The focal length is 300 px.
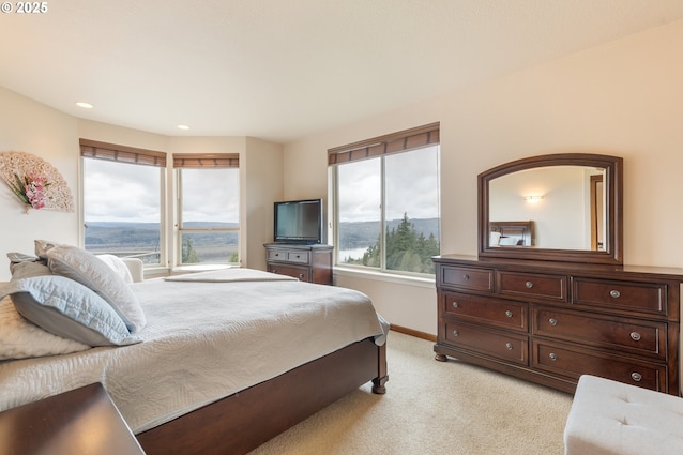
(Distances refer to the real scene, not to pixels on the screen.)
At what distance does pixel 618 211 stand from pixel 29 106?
5278 millimetres

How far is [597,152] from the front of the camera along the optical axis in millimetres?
2286

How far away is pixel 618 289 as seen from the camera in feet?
6.26

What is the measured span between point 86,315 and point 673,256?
3331 mm

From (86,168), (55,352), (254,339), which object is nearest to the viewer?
(55,352)

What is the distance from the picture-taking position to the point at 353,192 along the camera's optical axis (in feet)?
13.4

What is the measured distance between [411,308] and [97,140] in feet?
14.0

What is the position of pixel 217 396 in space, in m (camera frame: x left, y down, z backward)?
(0.55, 0.76, -1.36)

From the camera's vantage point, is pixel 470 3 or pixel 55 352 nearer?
pixel 55 352

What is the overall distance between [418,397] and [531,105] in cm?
250

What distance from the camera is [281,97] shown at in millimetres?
3100

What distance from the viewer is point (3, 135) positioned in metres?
2.81

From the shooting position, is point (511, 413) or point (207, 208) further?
point (207, 208)

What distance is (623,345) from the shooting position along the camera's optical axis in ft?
6.23

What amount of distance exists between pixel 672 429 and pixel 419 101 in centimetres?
300

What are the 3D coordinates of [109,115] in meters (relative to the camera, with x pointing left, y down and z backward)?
(2.68, -1.30, -3.50)

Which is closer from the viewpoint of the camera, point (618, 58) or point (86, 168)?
point (618, 58)

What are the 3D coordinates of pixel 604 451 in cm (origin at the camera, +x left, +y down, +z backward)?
(-92, 79, -107)

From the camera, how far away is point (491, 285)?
2.41m

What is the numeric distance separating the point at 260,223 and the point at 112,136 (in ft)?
7.01

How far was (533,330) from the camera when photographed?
87.4 inches

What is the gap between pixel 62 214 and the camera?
3.36m

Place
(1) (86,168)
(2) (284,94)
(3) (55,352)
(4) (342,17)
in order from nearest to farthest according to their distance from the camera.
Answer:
(3) (55,352)
(4) (342,17)
(2) (284,94)
(1) (86,168)
